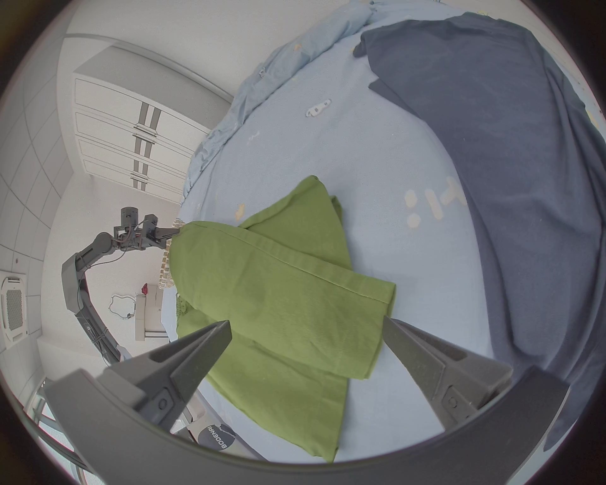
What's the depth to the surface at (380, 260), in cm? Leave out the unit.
12.2
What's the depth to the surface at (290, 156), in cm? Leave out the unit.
24.2
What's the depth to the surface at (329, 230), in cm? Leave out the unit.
14.1
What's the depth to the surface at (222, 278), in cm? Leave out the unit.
19.0
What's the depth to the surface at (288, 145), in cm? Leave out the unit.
25.5
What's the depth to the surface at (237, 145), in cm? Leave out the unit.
47.4
